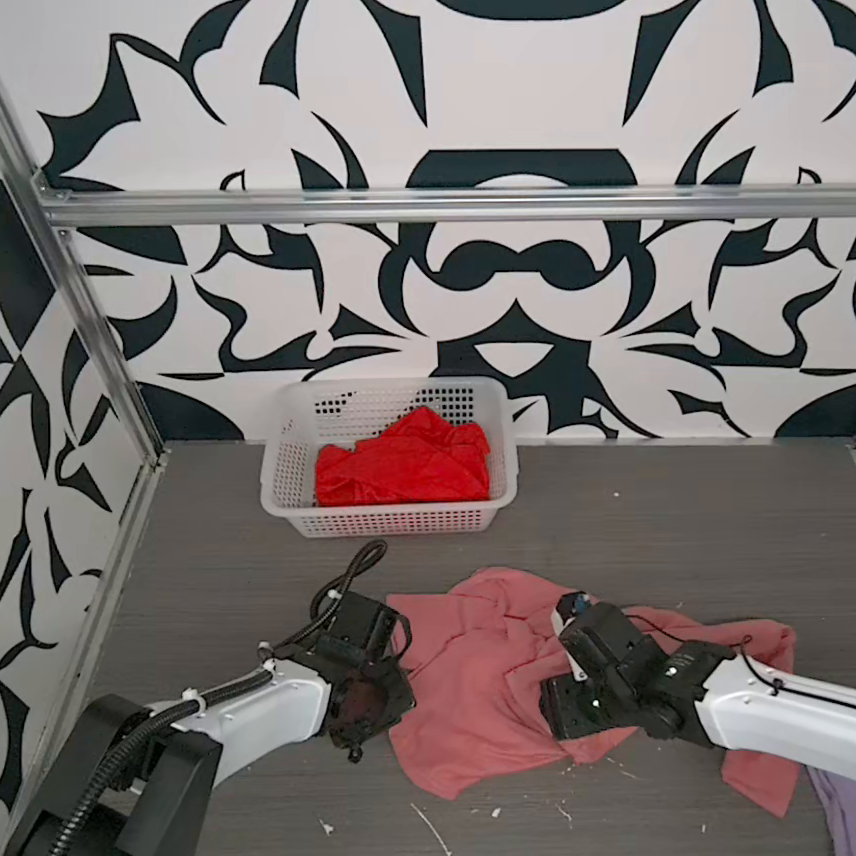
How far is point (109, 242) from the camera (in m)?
1.022
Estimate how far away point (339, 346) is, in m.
1.140
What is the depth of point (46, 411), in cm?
100.4
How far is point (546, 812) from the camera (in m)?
0.863
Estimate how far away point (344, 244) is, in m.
1.016
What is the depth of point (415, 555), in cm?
109.0
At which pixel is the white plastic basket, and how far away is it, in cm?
(343, 455), 118.8 cm
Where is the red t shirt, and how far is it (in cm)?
(424, 457), 113.9 cm
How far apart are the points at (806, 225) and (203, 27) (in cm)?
76.4
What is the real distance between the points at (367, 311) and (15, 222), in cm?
44.8
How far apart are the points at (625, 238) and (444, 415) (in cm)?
38.1
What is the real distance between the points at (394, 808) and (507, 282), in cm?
70.2
